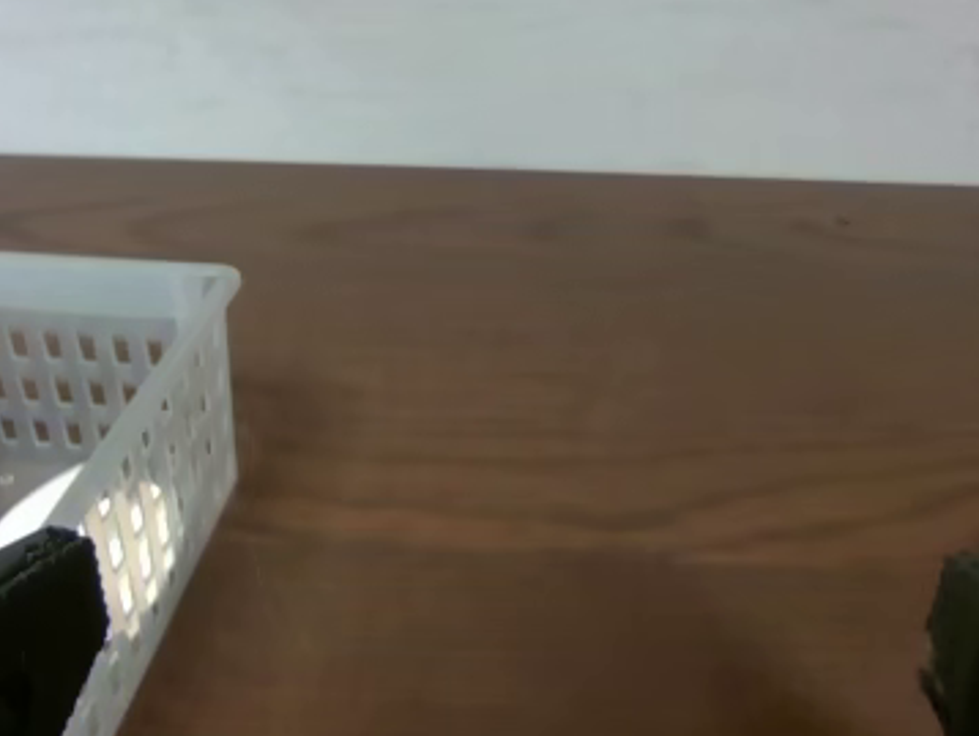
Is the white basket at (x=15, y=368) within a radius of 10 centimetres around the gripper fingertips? nope
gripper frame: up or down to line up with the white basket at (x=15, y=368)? down
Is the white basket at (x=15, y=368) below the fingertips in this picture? nope
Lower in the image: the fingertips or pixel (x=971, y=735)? pixel (x=971, y=735)
